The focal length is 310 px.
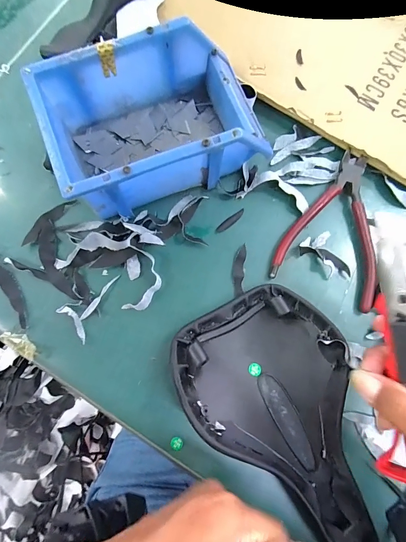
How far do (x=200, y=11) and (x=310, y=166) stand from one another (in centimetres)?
19.9

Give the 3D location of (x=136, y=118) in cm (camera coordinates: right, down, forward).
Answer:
(-6.8, -15.5, 31.3)

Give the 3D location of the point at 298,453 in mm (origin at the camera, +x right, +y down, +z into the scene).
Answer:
(75, 143, 240)

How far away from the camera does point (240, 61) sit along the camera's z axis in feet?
1.020

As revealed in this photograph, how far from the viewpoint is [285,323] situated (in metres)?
0.261

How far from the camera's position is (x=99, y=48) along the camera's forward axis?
243 millimetres

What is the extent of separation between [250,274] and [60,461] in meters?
0.822

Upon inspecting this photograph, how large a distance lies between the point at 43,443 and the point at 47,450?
22 millimetres

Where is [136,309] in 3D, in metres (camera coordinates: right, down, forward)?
(-0.060, 0.035, 0.280)

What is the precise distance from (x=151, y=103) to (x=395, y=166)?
0.250 m

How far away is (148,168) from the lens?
0.230 meters

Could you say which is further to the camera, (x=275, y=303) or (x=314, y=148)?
(x=314, y=148)

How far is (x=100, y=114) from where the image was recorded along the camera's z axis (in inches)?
11.88

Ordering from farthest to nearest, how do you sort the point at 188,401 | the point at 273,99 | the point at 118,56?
the point at 273,99 > the point at 118,56 > the point at 188,401

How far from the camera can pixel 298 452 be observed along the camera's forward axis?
0.240 m

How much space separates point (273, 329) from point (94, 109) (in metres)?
0.264

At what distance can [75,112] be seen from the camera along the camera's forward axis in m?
0.291

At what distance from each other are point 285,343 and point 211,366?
6.4 centimetres

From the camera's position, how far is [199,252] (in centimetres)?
29.4

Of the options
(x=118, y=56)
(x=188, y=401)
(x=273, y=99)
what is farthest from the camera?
(x=273, y=99)

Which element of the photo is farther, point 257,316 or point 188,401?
point 257,316

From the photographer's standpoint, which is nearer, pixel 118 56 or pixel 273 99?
pixel 118 56

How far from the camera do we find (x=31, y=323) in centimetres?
27.8
